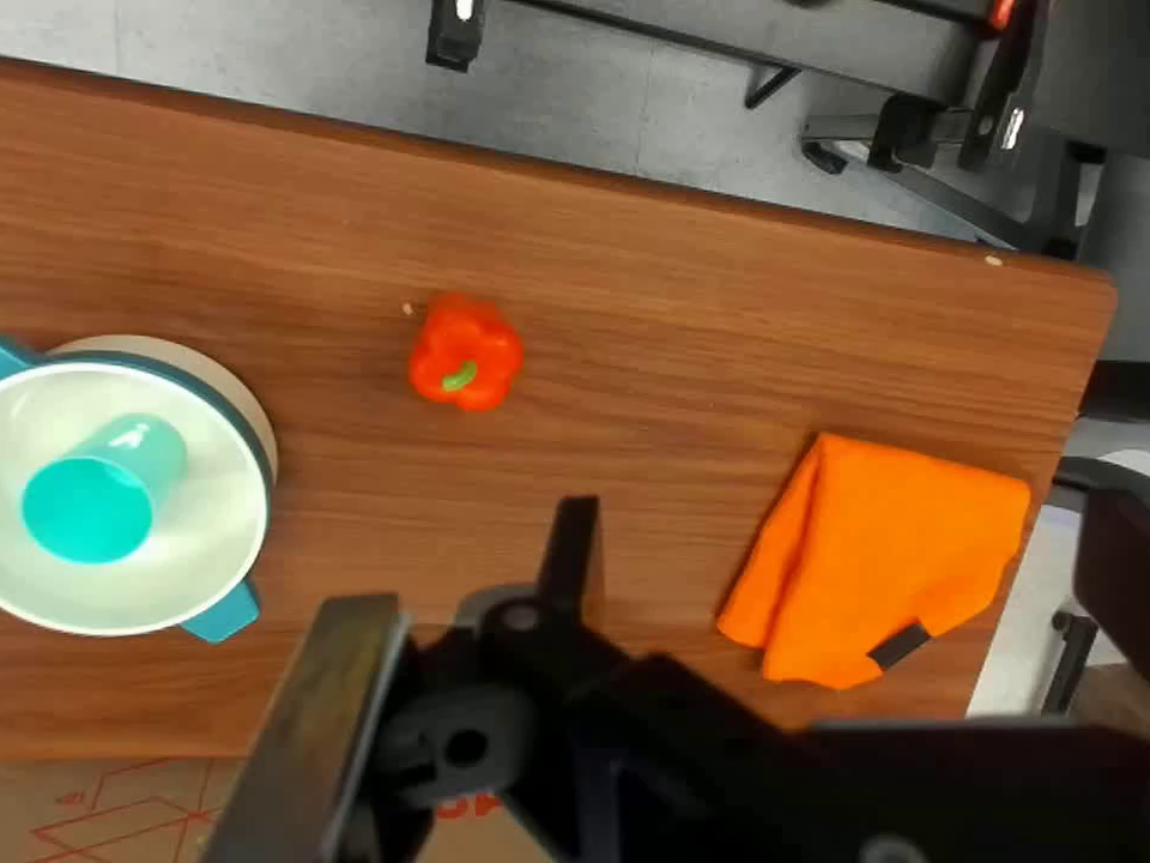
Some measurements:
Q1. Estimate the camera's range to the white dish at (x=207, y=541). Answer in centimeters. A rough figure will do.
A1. 41 centimeters

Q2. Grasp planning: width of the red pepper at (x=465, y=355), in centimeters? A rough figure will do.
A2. 5 centimeters

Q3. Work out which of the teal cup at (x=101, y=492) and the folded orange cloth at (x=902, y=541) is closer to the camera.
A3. the teal cup

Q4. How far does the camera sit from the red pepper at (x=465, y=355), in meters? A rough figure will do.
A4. 0.38 meters

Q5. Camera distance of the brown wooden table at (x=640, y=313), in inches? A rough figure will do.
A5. 18 inches

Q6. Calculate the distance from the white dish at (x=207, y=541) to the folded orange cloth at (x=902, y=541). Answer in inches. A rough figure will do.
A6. 14 inches

